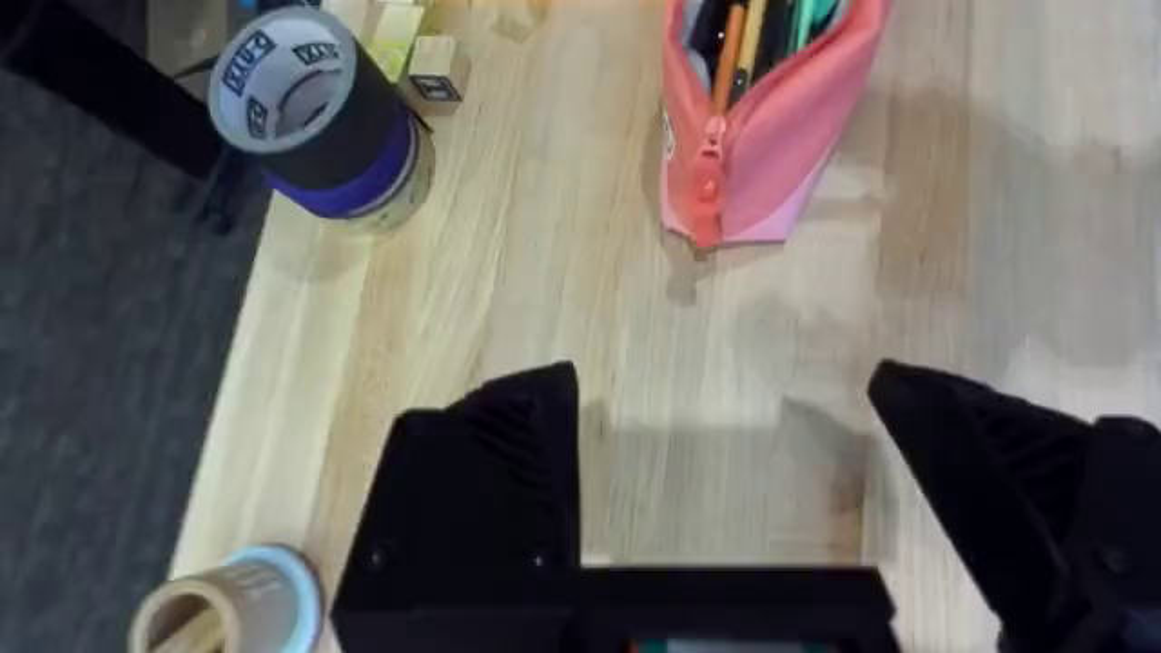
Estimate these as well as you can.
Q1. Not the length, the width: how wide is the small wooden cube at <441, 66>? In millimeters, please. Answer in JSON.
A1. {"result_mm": 40}

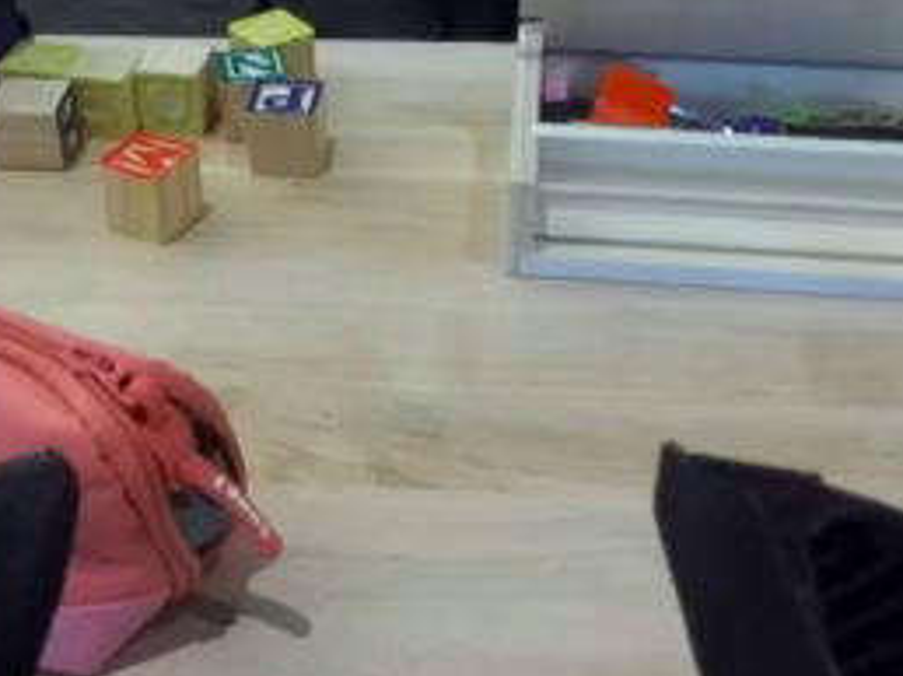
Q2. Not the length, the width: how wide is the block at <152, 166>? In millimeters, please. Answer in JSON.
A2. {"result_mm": 37}

